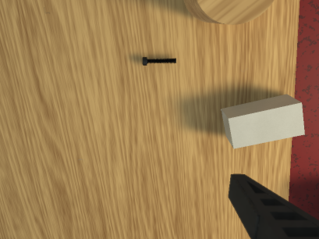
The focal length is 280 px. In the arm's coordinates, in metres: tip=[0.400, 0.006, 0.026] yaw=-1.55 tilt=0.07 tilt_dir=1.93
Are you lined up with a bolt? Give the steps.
Bolt: at (157, 61)
Spot straight below the gripper: (125, 108)
Error right in the picture ~ 0.024 m
Error up in the picture ~ 0.038 m
Picture right, in the arm's axes = (cos(yaw), sin(yaw)) = (cos(-1.55), sin(-1.55)) = (0.021, -1.000)
Picture up, in the arm's axes = (-sin(yaw), cos(yaw)) = (1.000, 0.021)
Move = error right * picture right + error up * picture up = 0.024 * (0.021, -1.000) + 0.038 * (1.000, 0.021) = (0.039, -0.023) m
Target = tip + move = (0.400, 0.006) + (0.039, -0.023) = (0.439, -0.017) m
Distance to move = sqrt(0.039**2 + (-0.023)**2) = 0.045 m
Lined up (within 0.02 m)? 0.045 >= 0.02, so no
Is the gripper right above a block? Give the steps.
Block: at (263, 121)
Spot straight below the gripper: (125, 108)
Error right in the picture ~ 0.096 m
Error up in the picture ~ 0.000 m
Picture right, in the arm's axes = (cos(yaw), sin(yaw)) = (cos(-1.55), sin(-1.55)) = (0.021, -1.000)
Picture up, in the arm's axes = (-sin(yaw), cos(yaw)) = (1.000, 0.021)
Move = error right * picture right + error up * picture up = 0.096 * (0.021, -1.000) + 0.000 * (1.000, 0.021) = (0.002, -0.096) m
Target = tip + move = (0.400, 0.006) + (0.002, -0.096) = (0.402, -0.090) m
Distance to move = sqrt(0.002**2 + (-0.096)**2) = 0.096 m
Lined up (within 0.02 m)? 0.096 >= 0.02, so no
